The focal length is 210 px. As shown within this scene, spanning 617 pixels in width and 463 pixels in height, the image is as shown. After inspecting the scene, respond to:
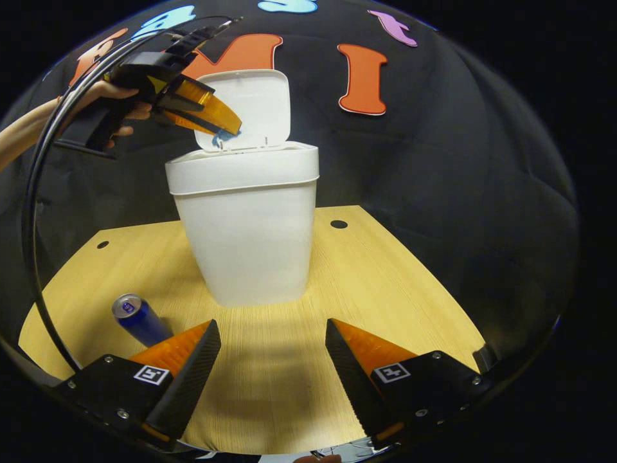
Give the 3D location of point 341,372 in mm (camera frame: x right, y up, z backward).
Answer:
(27, -99, -101)

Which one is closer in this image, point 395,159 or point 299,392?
point 299,392

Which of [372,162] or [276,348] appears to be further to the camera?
[372,162]

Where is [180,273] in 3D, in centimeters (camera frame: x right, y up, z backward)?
(-28.9, -11.1, -39.9)

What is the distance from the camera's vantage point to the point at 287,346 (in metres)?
0.270

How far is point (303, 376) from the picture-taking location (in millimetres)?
223

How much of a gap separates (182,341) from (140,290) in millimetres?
379

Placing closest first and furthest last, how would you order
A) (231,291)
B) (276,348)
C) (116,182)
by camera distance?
(276,348)
(231,291)
(116,182)

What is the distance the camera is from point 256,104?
31.9 cm

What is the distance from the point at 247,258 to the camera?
278 millimetres

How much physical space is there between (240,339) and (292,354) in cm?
8.7

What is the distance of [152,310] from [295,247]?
0.776 feet

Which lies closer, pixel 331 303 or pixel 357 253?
pixel 331 303

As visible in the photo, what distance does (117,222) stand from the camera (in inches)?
21.58

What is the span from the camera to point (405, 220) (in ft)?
2.434

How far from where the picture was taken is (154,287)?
34.6 cm

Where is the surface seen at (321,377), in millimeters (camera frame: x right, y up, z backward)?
(31, -230, -222)

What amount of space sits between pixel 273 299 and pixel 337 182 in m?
0.487

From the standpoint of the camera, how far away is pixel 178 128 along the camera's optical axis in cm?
42.1

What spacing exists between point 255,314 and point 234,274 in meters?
0.099

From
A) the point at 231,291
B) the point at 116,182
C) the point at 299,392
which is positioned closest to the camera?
the point at 299,392

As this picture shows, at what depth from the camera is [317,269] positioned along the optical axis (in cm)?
44.2

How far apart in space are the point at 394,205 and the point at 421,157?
9.27 inches
